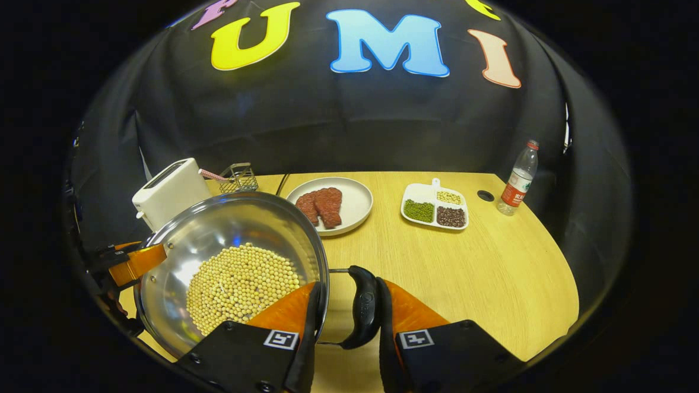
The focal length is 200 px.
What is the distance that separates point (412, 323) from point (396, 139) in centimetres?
57.8

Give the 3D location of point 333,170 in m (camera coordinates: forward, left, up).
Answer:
(0.643, 0.053, 0.100)

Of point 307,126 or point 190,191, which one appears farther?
point 307,126

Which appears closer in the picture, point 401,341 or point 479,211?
point 401,341

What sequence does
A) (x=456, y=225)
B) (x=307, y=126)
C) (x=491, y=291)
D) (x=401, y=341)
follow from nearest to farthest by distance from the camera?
(x=401, y=341) < (x=491, y=291) < (x=456, y=225) < (x=307, y=126)

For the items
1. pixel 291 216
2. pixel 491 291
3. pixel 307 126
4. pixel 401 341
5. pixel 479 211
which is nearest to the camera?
pixel 401 341

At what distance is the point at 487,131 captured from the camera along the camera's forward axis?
504 mm

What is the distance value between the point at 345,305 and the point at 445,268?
19.0 cm

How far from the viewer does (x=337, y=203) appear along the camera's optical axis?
1.443 ft

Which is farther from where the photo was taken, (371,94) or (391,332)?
(371,94)

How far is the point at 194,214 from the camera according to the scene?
0.21 meters

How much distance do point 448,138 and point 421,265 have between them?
0.48 meters

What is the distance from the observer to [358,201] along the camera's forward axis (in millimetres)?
464

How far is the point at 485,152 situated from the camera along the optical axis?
55.3 centimetres

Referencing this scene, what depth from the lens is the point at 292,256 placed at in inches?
8.11

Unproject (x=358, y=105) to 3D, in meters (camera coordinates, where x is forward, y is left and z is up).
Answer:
(0.508, -0.026, 0.306)

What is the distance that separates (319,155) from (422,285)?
52.1 centimetres

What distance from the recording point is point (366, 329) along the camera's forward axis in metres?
0.09

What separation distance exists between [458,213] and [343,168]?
398 millimetres

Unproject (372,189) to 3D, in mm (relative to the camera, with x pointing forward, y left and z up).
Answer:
(526, -65, 24)

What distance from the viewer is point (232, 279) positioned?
0.18 meters

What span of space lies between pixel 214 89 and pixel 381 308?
0.79 m

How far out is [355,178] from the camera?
58.2cm
